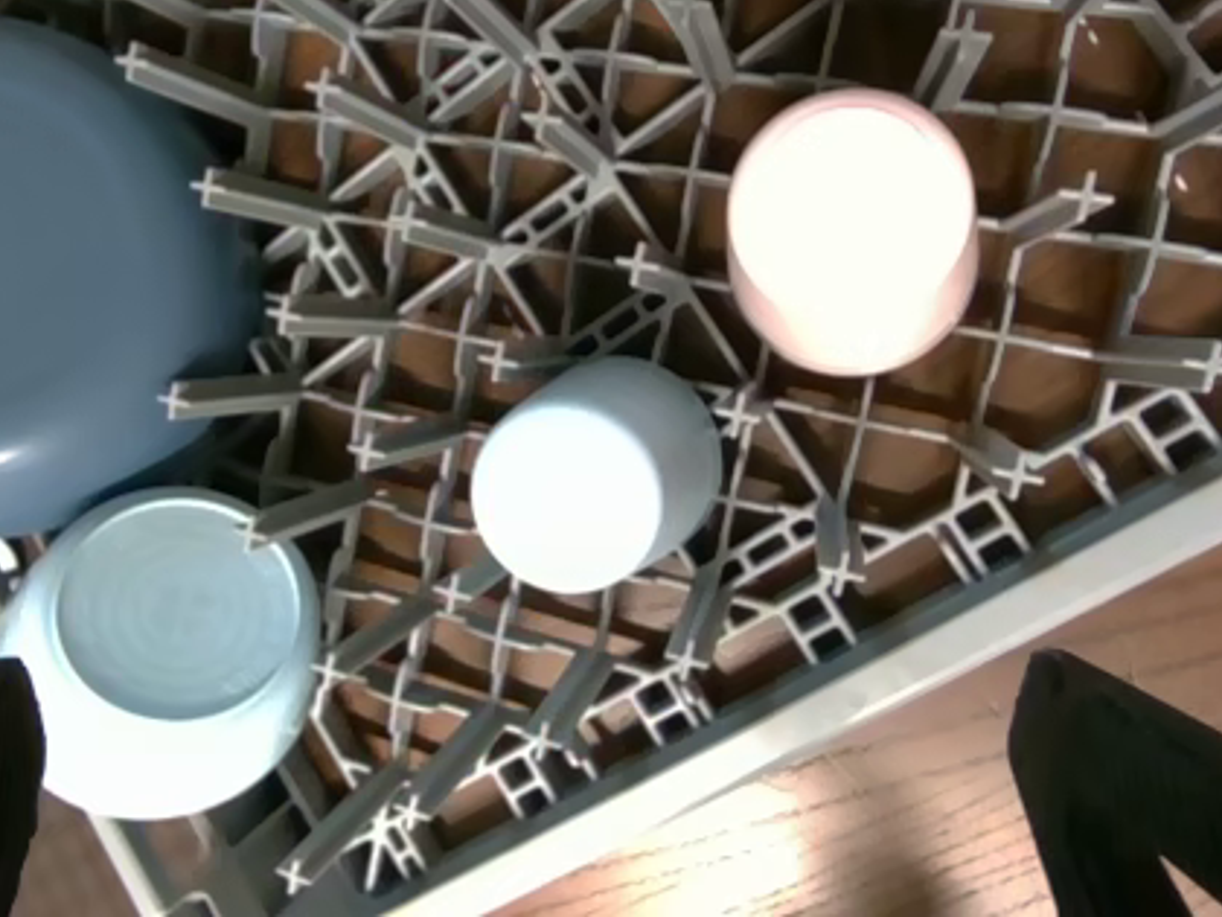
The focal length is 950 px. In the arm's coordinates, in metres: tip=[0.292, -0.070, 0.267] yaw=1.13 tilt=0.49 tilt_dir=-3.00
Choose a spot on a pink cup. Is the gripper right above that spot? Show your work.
Pink cup: pixel (853, 231)
Going straight down, the gripper lands at: (735, 466)
Offset right in the picture ≈ 0.036 m
Offset up in the picture ≈ 0.069 m
Picture right, in the arm's axes = (cos(yaw), sin(yaw)) = (cos(1.13), sin(1.13)) = (0.427, 0.904)
Picture up, in the arm's axes = (-sin(yaw), cos(yaw)) = (-0.904, 0.427)
Move = offset right × picture right + offset up × picture up = 0.036 × (0.427, 0.904) + 0.069 × (-0.904, 0.427) = (-0.047, 0.062) m
Target = tip + move = (0.292, -0.070) + (-0.047, 0.062) = (0.245, -0.008) m
Distance to move = √((-0.047)² + 0.062²) = 0.078 m
Lined up (within 0.02 m)? 0.078 ≥ 0.02, so no
